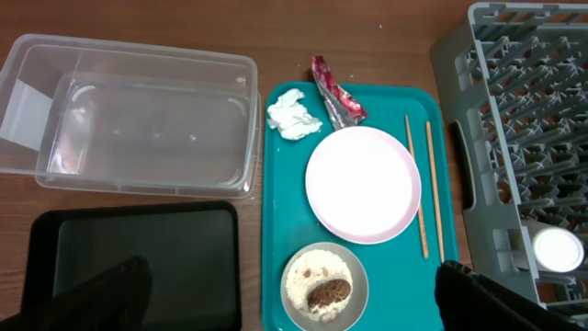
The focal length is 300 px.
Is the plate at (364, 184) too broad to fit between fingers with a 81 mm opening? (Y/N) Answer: Y.
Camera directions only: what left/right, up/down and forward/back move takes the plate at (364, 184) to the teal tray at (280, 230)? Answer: 134 mm left, then 69 mm down, then 26 mm back.
